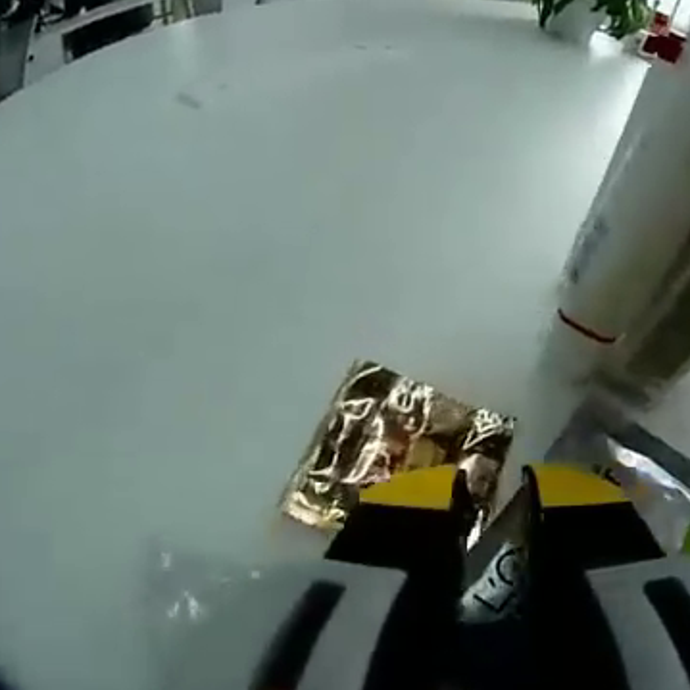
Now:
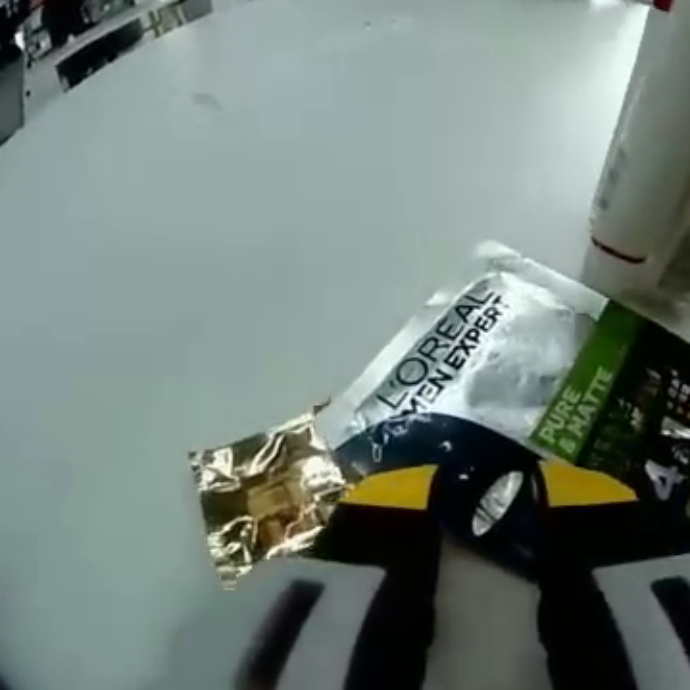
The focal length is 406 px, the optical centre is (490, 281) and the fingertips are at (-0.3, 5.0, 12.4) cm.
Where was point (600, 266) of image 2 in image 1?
[564, 341]
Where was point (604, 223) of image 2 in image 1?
[573, 297]
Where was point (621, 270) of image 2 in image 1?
[587, 348]
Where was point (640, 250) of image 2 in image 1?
[611, 330]
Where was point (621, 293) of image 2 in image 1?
[585, 372]
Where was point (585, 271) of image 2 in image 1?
[547, 344]
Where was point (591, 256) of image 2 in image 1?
[555, 329]
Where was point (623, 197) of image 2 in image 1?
[598, 270]
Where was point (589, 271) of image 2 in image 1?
[552, 345]
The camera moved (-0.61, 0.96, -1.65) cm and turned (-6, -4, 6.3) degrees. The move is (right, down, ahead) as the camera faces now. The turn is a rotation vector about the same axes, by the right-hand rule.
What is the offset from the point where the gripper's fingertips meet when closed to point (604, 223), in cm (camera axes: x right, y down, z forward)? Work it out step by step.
In image 1: (573, 297)
Lens distortion: too large to triangulate
Estimated depth ~ 14.8 cm
Right of the camera ~ 4.3 cm
Down from the camera ~ -2.2 cm
Offset = (right, down, depth) - fingertips = (4.3, -2.2, 14.8) - (-0.3, 5.0, 12.4) = (4.6, -7.2, 2.4) cm
Between the fingers? no
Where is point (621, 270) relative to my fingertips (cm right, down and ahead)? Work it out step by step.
In image 1: (587, 348)
Lens distortion: too large to triangulate
Estimated depth ~ 15.8 cm
Right of the camera ~ 5.3 cm
Down from the camera ~ -0.4 cm
Offset = (right, down, depth) - fingertips = (5.3, -0.4, 15.8) - (-0.3, 5.0, 12.4) = (5.6, -5.4, 3.4) cm
Between the fingers? no
